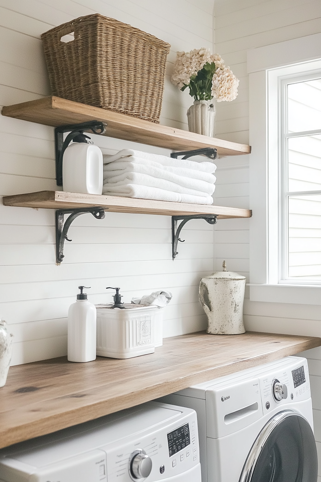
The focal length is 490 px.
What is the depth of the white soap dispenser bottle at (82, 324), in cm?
167.0
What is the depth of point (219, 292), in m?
2.354
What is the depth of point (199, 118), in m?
2.258
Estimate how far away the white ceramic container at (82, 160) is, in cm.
164.1
